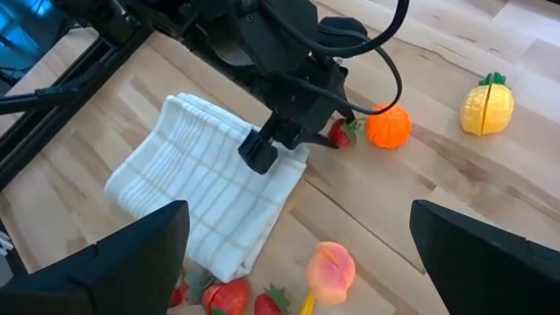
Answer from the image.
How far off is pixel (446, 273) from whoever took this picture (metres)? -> Approx. 0.090 m
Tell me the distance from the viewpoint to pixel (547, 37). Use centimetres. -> Approx. 39.3 cm
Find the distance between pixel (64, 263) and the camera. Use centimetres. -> Approx. 6.4 cm
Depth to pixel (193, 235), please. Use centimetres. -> Approx. 39.2 cm
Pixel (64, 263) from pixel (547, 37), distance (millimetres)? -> Approx. 514 mm
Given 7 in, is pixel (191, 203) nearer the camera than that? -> No
